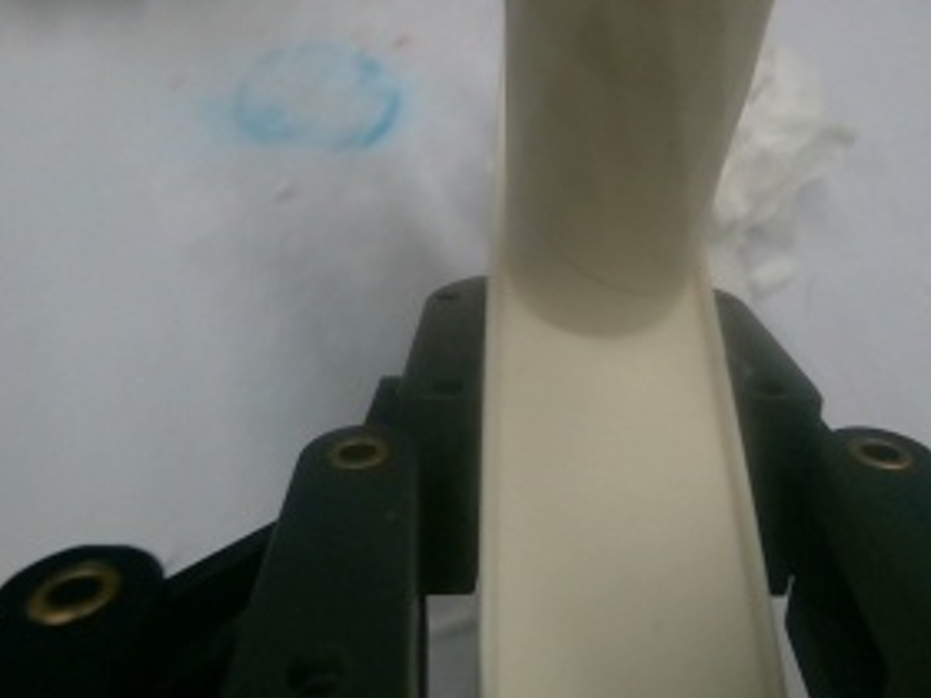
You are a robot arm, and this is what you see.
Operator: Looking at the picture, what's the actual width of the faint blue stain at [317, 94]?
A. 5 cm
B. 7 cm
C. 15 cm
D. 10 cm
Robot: A
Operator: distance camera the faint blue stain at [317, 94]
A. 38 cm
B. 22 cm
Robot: B
